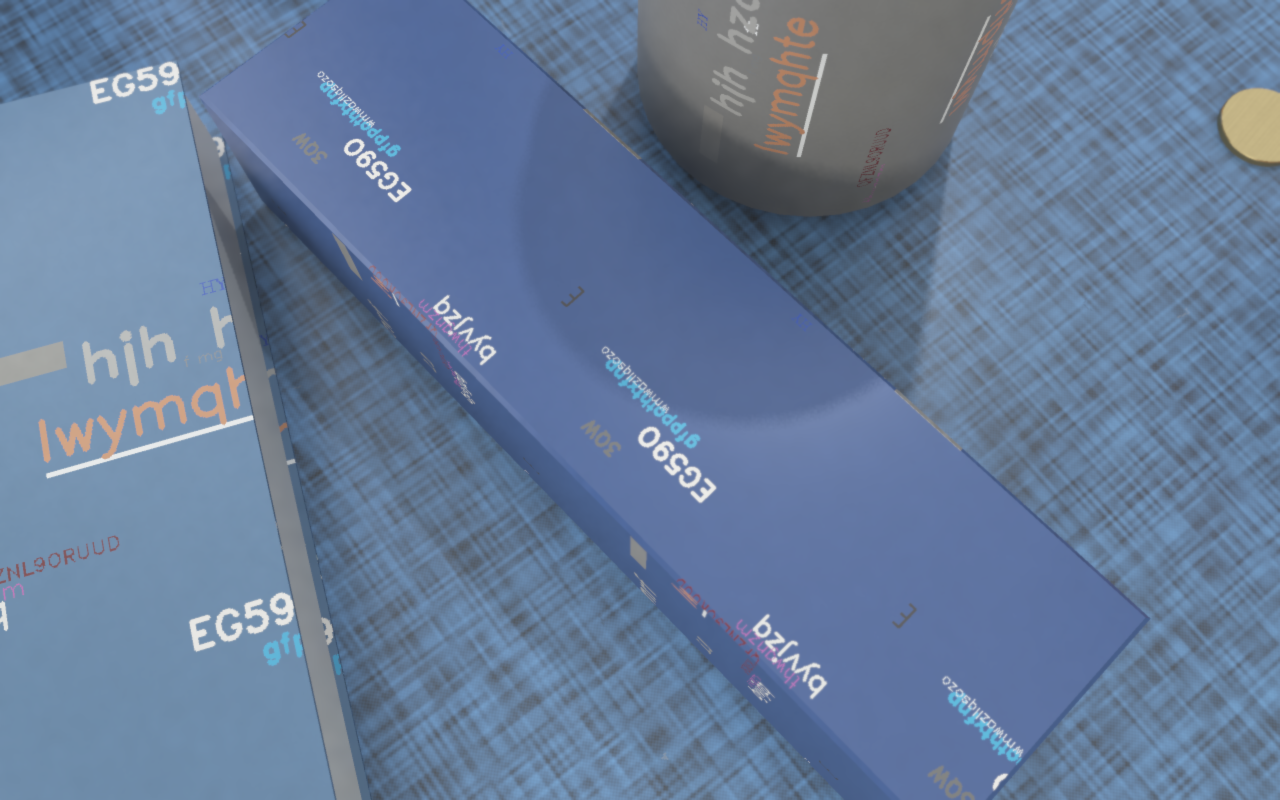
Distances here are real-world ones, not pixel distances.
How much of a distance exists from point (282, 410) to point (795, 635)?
110mm

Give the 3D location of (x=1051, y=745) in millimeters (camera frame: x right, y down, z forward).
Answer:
(72, 61, 204)

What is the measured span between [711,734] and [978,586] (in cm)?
5.8

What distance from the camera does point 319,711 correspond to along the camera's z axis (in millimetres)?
188

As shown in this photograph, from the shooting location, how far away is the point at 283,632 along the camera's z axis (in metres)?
0.18

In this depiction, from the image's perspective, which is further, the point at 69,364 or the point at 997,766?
the point at 69,364

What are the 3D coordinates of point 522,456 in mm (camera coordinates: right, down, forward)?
(-21, 10, 208)

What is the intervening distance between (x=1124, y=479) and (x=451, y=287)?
13.1 centimetres

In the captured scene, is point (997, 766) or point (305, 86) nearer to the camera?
point (997, 766)

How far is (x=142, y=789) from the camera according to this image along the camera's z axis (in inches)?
6.90

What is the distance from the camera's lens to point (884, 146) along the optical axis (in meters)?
0.21

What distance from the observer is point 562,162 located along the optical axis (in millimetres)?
198

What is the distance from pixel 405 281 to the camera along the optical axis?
0.19 metres

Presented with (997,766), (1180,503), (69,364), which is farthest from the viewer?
(1180,503)

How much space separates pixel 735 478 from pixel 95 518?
104 mm

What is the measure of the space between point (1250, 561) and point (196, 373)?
0.633ft

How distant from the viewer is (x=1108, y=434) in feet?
0.73

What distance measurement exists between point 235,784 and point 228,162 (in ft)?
0.42

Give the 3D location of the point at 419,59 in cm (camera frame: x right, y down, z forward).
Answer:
(-3.9, -6.0, 20.5)

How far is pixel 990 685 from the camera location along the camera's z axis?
17.0 centimetres

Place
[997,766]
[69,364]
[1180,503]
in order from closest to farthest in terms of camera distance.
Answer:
[997,766]
[69,364]
[1180,503]

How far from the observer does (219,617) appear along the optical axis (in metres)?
0.18

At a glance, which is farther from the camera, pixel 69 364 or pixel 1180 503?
pixel 1180 503
